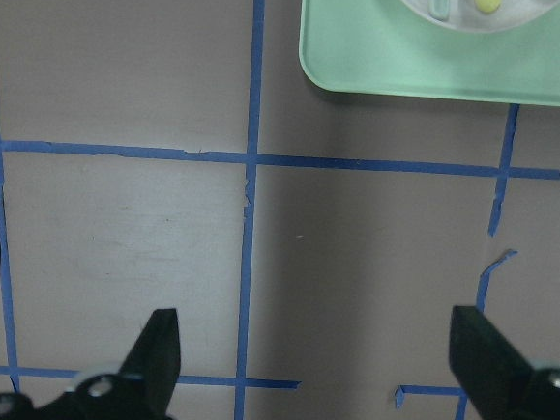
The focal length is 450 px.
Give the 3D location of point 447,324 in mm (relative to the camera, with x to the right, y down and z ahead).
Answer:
(172, 118, 464)

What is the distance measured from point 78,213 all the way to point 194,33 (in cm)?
20.2

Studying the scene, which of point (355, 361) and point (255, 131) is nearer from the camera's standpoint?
point (255, 131)

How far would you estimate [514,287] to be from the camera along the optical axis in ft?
1.49

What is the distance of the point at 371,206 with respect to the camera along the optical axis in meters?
0.43

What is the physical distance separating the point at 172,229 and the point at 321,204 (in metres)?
0.15

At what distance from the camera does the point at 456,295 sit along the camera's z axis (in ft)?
1.50

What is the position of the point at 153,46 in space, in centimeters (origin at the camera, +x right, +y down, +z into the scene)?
(-11.3, -14.5, 40.2)

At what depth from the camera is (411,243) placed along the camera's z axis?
0.44 m

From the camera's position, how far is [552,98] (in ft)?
1.35

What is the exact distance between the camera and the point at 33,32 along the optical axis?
0.40m

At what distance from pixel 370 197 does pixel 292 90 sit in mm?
125

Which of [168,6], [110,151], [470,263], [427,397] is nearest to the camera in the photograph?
[168,6]

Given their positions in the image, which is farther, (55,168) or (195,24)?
(55,168)

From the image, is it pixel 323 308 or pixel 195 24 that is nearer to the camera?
pixel 195 24

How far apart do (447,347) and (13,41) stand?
0.51m

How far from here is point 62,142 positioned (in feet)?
1.38

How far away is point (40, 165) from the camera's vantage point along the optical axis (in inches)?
16.69

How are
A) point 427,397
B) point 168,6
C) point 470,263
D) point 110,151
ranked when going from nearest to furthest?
1. point 168,6
2. point 110,151
3. point 470,263
4. point 427,397

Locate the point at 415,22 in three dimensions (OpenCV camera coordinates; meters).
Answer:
(0.119, -0.165, 0.396)

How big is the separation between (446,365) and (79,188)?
1.347ft

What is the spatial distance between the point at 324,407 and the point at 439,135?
306 millimetres

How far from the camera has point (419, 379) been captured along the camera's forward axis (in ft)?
1.57
